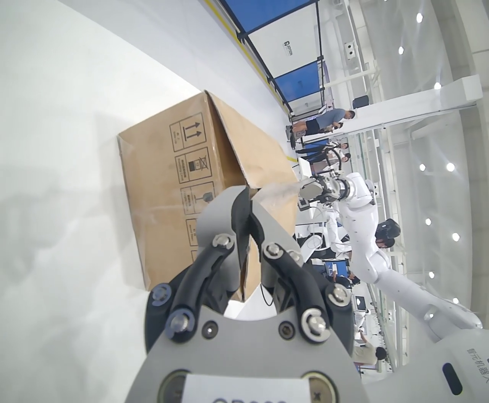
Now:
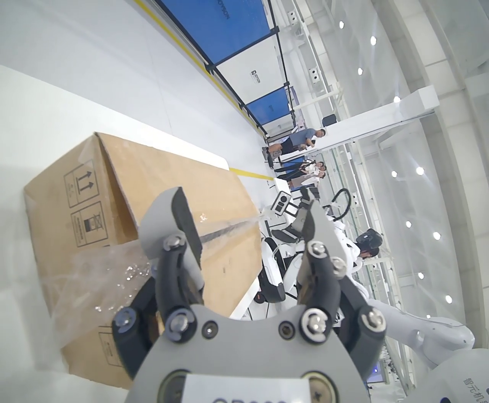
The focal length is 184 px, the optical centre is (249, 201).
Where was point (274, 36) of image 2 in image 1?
[313, 4]
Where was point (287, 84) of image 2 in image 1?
[321, 58]
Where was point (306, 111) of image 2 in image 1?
[337, 90]
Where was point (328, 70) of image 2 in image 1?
[366, 46]
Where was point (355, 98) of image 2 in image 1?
[392, 80]
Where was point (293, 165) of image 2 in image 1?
[316, 147]
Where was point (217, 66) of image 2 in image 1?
[249, 35]
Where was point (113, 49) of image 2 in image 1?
[151, 12]
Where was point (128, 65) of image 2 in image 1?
[164, 30]
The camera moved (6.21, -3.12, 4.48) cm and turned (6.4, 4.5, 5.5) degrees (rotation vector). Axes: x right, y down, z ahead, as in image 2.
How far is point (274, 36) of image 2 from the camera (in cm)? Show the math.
Same point in image 1: (313, 4)
Lens distortion: too large to triangulate
Depth ≈ 244.9 cm
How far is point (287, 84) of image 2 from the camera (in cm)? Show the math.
Same point in image 1: (321, 58)
Lens distortion: too large to triangulate
Depth ≈ 360.5 cm
